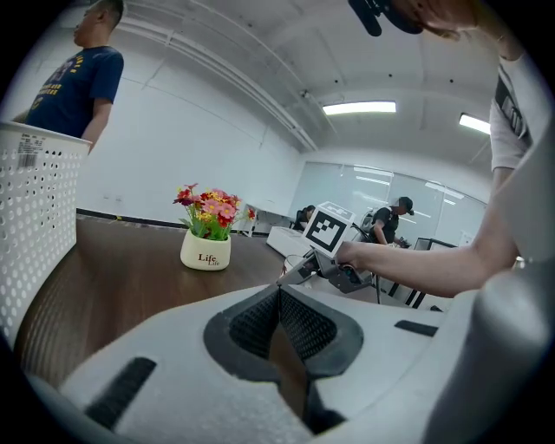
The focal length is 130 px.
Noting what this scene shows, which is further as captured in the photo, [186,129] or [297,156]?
[297,156]

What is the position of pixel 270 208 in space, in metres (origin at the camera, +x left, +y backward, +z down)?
(0.152, -2.916, -0.274)

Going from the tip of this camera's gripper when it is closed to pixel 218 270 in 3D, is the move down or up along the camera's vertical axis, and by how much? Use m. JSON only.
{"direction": "down", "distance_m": 0.071}

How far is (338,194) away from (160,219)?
3569 millimetres

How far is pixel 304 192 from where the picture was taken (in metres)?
3.352

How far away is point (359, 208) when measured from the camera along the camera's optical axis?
7.944ft

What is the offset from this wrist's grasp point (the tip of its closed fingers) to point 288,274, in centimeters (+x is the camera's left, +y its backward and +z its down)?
(-1.3, -12.2, 4.7)

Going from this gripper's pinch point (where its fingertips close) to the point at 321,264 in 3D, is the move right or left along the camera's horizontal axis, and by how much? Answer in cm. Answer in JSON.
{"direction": "right", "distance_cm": 6.6}

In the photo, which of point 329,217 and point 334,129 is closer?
point 329,217

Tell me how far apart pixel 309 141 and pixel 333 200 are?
62.78 inches

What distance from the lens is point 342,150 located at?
2.770 metres

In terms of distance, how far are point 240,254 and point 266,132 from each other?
10.189ft

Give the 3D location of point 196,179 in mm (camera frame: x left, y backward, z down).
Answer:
(1428, -2052, -742)

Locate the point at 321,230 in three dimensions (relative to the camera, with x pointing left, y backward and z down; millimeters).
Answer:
(-71, -203, 15)

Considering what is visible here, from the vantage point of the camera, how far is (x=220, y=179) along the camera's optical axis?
92.50 inches

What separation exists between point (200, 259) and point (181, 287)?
0.243ft

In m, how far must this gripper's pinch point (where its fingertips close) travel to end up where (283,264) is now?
0.377

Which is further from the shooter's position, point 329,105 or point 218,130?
point 218,130

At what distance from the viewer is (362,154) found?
2.441 metres

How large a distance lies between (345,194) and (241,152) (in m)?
2.386

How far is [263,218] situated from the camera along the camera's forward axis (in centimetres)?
310.0

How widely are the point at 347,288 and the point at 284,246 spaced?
36.2 centimetres

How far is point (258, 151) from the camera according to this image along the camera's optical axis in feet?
8.842

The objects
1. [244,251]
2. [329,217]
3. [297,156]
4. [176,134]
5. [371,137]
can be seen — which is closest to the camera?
[329,217]

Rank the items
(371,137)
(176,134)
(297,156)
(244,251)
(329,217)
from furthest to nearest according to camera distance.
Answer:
(297,156)
(371,137)
(176,134)
(244,251)
(329,217)

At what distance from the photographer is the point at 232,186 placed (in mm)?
2567

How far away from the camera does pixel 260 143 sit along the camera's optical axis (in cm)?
265.3
